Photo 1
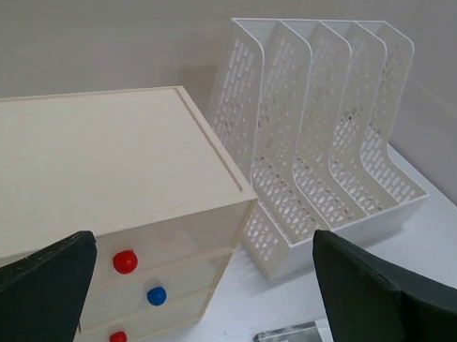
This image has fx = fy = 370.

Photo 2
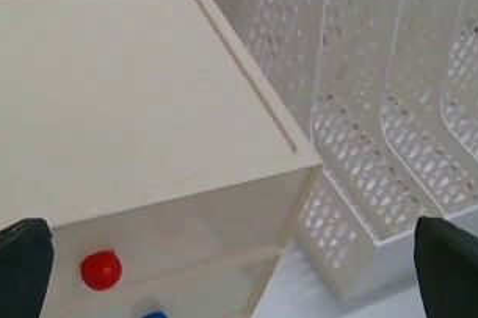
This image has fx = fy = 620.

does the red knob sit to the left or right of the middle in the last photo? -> left
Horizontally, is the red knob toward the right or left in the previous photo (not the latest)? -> left
